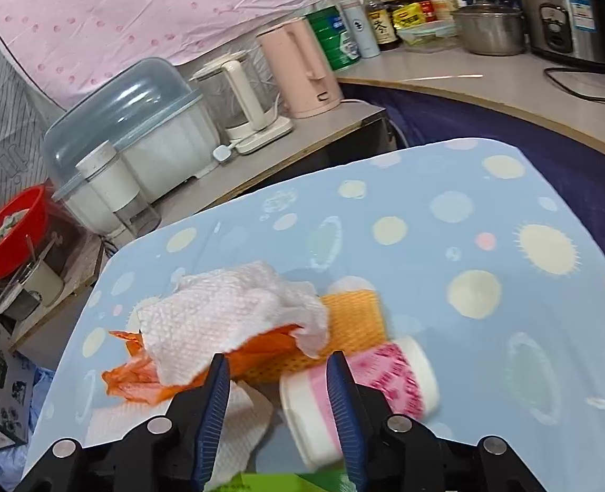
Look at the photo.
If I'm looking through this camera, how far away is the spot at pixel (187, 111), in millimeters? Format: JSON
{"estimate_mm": 616}

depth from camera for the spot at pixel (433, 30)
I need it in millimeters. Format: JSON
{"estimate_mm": 641}

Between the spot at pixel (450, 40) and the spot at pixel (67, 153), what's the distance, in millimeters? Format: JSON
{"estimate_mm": 961}

